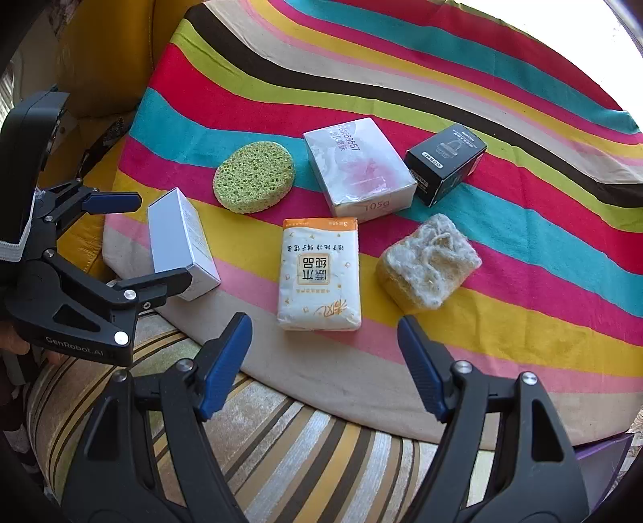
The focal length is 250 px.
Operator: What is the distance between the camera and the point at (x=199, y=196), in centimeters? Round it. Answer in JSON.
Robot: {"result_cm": 23}
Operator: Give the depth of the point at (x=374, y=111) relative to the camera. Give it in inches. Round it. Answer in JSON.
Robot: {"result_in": 10}
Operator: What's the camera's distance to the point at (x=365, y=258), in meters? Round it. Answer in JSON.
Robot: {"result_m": 0.18}
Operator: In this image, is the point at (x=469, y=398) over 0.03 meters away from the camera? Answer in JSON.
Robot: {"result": true}
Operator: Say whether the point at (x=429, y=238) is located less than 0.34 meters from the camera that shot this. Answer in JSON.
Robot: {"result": true}
